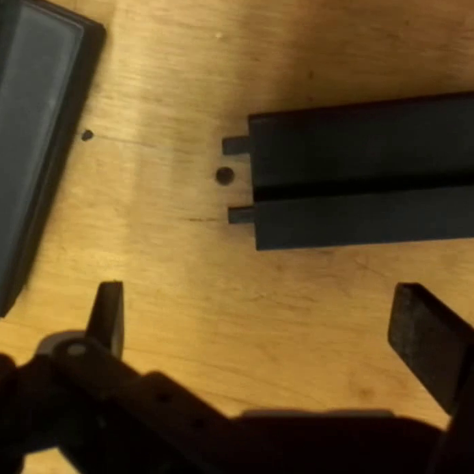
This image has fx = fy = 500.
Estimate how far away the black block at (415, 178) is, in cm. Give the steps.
Real span ≈ 6.4 cm
Opposite edges: (410, 99), (419, 241)
Apparent span = √((419 − 410)² + (241 − 99)²) = 142 px
Depth = focal length × real span / apparent span = 500 × 6.4 / 142 = 22.5 cm
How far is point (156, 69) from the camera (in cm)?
22.9
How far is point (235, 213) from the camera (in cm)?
25.0
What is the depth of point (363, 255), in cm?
25.1
